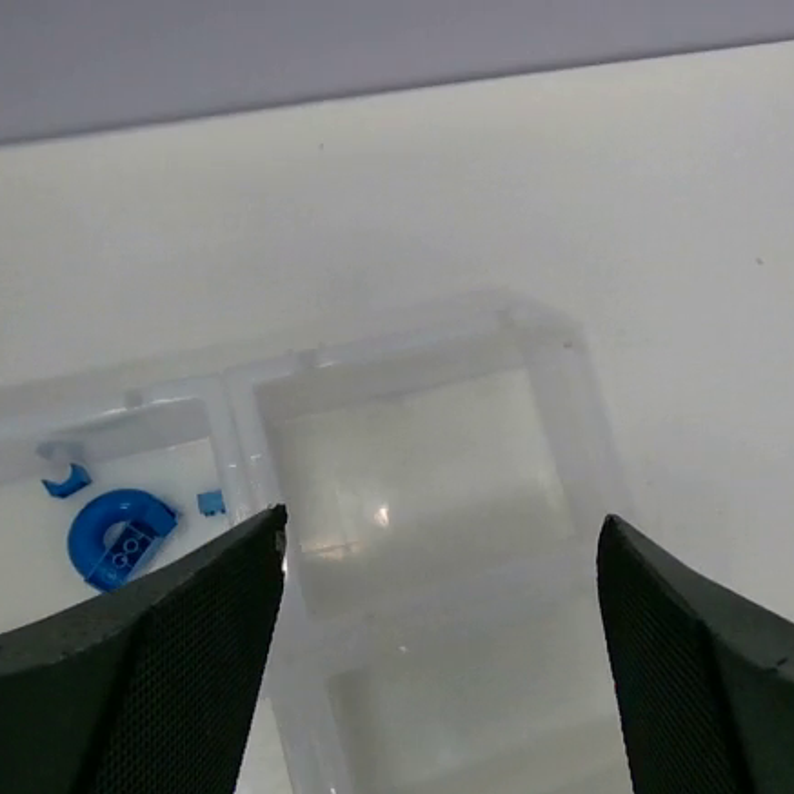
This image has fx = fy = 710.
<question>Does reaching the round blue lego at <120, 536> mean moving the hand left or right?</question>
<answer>Left.</answer>
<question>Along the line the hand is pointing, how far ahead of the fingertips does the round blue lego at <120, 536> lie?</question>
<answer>Roughly 9.2cm.</answer>
